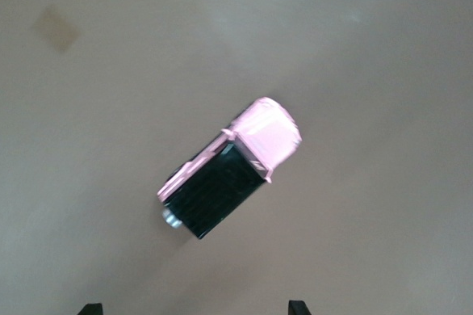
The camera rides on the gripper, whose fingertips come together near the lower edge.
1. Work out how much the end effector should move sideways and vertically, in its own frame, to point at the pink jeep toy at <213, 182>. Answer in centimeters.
0.7 centimeters right, 6.1 centimeters up
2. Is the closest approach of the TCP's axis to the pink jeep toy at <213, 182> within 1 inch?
no
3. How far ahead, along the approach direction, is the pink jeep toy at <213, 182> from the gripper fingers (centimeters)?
8.3 centimeters
